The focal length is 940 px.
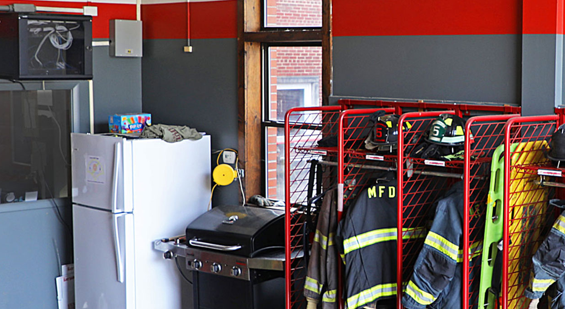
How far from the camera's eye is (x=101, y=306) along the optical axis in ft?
20.9

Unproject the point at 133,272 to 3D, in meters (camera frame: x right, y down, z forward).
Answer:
(-0.96, 0.76, 6.16)

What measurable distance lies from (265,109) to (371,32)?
1.18m

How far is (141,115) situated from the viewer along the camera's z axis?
6913 mm

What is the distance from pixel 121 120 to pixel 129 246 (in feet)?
3.43

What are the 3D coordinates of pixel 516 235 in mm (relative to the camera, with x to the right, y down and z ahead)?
(1101, 381, 4344)

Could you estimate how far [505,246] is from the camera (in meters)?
4.19

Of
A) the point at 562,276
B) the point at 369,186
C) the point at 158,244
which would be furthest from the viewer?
the point at 158,244

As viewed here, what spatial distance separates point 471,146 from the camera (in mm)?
4693

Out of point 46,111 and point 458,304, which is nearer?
point 458,304

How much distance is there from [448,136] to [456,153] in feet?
0.31

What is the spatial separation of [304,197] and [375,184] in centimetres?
194

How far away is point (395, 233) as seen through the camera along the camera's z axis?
4779mm

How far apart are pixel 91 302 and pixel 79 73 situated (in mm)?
1550

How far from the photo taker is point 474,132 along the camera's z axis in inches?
193

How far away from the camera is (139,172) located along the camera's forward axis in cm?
613

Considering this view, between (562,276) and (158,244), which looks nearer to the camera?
(562,276)

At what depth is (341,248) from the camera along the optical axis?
4.89 meters

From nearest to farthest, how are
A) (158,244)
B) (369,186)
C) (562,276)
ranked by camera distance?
(562,276) < (369,186) < (158,244)

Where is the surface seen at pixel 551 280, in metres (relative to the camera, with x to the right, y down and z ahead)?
(1.18, 0.55, 4.04)

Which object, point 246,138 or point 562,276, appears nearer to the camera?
point 562,276

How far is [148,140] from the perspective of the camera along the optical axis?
242 inches

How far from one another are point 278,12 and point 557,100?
2.32m
